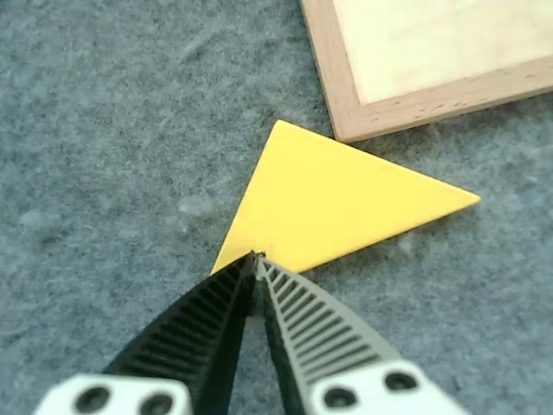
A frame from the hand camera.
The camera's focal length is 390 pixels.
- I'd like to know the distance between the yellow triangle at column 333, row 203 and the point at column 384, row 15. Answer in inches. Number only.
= 2.6
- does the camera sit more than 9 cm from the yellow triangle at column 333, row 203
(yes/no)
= yes
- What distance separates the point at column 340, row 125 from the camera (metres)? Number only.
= 0.123
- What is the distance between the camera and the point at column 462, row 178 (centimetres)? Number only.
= 12.5
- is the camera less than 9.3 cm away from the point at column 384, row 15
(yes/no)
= no
